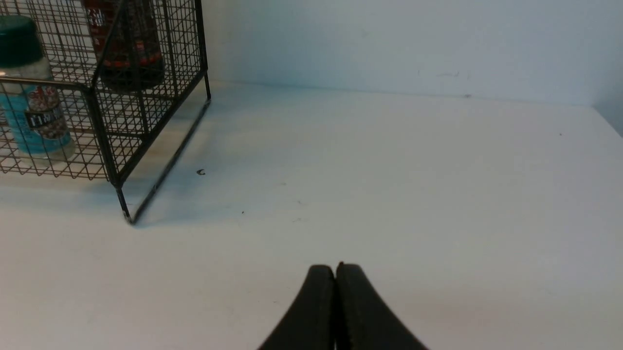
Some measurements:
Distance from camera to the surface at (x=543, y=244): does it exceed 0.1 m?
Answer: Yes
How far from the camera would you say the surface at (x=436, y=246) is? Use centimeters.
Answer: 35.2 cm
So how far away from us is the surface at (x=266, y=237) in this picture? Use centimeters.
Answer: 35.2 cm
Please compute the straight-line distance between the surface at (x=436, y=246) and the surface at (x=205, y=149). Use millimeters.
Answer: 253 mm
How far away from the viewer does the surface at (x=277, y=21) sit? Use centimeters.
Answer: 55.5 cm
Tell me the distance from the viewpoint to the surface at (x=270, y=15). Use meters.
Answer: 0.551 m
